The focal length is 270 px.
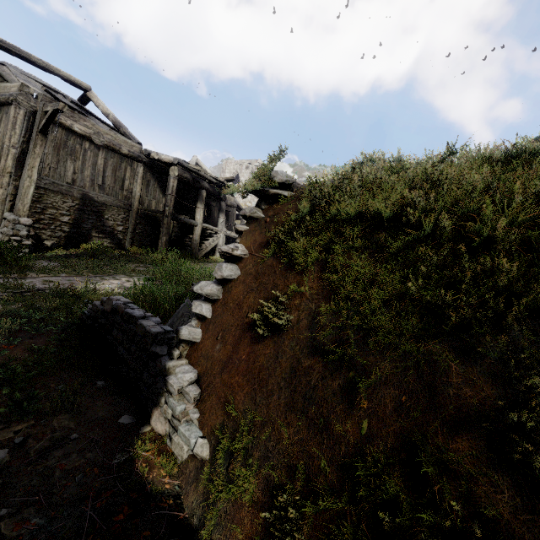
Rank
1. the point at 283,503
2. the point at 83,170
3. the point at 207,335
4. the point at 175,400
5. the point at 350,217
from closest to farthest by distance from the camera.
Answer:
the point at 283,503 → the point at 350,217 → the point at 175,400 → the point at 207,335 → the point at 83,170

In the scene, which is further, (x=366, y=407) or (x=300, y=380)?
(x=300, y=380)

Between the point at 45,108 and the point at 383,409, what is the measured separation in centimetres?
1138

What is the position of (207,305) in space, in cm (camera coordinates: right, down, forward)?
(-74, 43, 321)

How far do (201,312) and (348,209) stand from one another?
6.59 ft

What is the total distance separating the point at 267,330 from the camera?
245cm

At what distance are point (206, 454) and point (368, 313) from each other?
1.75m

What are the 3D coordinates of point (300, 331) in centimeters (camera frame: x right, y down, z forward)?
(26, 51, 224)

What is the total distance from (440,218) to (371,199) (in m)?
0.67

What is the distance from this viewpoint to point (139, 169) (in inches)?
536

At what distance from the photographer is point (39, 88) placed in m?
10.4

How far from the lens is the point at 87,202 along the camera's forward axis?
11.5m

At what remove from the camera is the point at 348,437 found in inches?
63.4

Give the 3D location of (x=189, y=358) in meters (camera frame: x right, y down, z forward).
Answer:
(-0.96, 1.05, 3.22)

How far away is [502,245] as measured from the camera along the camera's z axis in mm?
1693

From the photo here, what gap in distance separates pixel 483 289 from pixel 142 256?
11.5 meters

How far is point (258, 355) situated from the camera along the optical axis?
7.93 feet

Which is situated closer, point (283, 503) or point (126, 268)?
point (283, 503)

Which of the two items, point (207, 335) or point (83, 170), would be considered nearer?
point (207, 335)

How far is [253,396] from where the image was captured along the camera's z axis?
2219mm

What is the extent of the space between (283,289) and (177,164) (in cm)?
1250

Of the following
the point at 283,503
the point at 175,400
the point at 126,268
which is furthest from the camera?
the point at 126,268

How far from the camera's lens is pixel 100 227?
1223cm
